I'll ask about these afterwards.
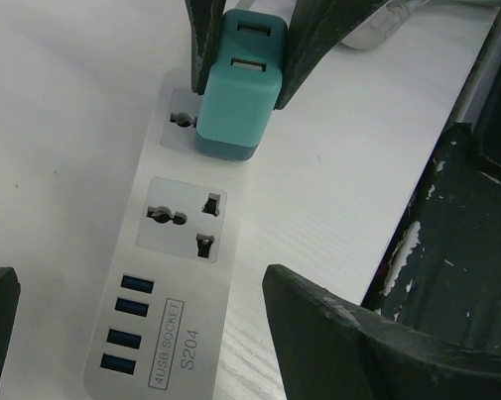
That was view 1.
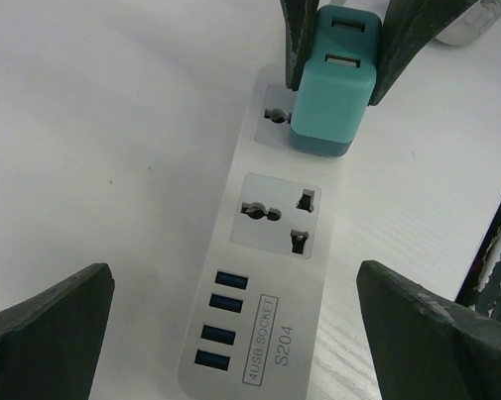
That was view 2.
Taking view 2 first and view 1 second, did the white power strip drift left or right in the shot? left
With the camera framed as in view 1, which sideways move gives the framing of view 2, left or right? left
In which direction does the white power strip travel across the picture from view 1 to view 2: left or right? right
